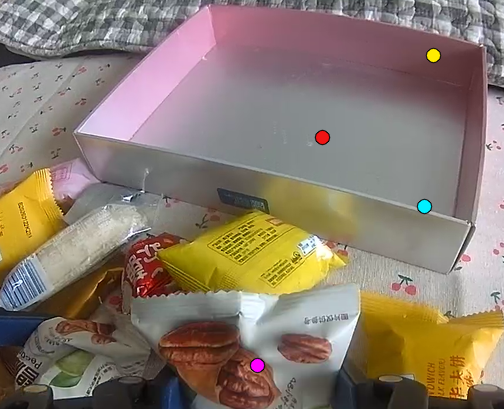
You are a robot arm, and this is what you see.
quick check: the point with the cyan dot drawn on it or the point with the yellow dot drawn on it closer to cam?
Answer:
the point with the cyan dot drawn on it
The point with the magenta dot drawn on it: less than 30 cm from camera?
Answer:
yes
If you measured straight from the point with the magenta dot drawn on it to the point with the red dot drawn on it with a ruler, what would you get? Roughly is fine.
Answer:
about 22 cm
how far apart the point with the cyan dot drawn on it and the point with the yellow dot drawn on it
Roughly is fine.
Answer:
about 15 cm
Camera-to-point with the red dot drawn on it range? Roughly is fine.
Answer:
about 31 cm
